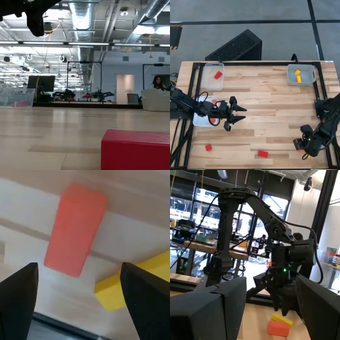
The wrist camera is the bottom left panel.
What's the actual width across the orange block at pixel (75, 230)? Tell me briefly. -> Looks like 1.2 inches.
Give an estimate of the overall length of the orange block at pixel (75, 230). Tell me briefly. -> Roughly 2.6 inches.
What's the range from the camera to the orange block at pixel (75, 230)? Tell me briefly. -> It's roughly 5.3 inches from the lens.
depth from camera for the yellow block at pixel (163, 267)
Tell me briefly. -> 6.1 inches from the camera.
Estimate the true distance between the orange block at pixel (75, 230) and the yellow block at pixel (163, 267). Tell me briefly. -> approx 3.2 inches
